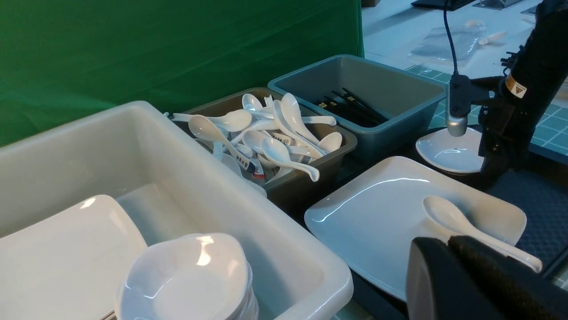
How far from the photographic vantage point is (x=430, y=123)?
2.667 ft

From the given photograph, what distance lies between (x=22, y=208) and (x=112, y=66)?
0.26 m

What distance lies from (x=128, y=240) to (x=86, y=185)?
160mm

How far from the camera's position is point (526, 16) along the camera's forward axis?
4.276ft

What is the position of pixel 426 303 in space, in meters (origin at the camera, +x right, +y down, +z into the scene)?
(0.034, 0.034, 0.098)

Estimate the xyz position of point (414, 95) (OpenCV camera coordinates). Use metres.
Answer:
(0.257, -0.139, 0.803)

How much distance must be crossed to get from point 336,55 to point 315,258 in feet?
2.18

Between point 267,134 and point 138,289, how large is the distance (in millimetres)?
345

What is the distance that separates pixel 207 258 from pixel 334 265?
0.15 meters

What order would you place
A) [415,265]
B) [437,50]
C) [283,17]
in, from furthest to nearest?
[437,50]
[283,17]
[415,265]

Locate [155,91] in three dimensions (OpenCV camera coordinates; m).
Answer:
(-0.233, -0.132, 0.719)

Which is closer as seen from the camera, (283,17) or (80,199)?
(80,199)

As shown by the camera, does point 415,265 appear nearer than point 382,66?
Yes

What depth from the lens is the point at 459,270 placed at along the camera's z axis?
0.10 m

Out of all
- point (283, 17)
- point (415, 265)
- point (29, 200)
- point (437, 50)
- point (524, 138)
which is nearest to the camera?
point (415, 265)

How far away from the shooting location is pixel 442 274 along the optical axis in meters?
0.10

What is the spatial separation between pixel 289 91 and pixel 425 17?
0.82 metres

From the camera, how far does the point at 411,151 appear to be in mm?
718

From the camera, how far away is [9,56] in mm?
566

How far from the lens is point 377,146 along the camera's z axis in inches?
26.83

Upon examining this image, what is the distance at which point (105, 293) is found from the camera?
0.50m

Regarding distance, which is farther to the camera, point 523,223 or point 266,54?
point 266,54

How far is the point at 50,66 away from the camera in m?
0.60
